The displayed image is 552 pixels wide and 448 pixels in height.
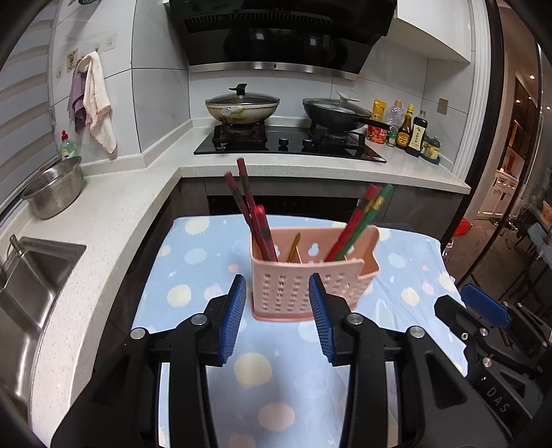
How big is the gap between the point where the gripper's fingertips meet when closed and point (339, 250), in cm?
17.5

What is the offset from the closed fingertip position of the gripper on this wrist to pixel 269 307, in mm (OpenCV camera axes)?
(-9, 88, 164)

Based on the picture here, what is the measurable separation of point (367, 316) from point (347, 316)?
0.31 meters

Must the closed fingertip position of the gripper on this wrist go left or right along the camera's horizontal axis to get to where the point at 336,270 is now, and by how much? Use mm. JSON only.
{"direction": "right", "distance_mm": 72}

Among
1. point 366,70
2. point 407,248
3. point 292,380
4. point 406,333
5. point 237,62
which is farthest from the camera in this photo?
point 366,70

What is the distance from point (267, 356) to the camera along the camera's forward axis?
268mm

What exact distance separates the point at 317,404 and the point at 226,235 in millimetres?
372

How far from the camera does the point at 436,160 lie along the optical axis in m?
0.91

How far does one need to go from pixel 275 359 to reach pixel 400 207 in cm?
80.3

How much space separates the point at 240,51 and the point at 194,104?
1.327 feet

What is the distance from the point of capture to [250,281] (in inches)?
14.73

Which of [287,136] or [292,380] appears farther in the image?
[287,136]

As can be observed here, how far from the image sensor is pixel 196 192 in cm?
69.9

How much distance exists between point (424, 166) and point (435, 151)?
192 mm

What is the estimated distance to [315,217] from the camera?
0.81 meters

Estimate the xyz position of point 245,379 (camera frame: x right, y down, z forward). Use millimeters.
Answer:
(-43, 219, 236)

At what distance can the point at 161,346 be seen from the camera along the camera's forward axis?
65 mm

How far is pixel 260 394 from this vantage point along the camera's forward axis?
0.22 m

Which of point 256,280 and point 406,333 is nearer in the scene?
point 406,333

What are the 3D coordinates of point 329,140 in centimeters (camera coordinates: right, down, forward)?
(23.3, -36.9, 86.7)

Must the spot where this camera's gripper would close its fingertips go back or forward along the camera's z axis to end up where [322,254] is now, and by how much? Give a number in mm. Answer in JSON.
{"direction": "forward", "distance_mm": 185}

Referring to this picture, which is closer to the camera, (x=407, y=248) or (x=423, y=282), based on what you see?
(x=423, y=282)

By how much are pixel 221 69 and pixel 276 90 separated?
322 millimetres

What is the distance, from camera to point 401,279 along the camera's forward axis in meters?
0.39

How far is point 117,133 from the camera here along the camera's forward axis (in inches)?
20.44

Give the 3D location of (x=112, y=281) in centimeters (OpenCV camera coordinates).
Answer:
(-29.2, 10.3, 28.4)

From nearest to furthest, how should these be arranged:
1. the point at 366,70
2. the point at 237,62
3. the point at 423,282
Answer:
1. the point at 423,282
2. the point at 237,62
3. the point at 366,70
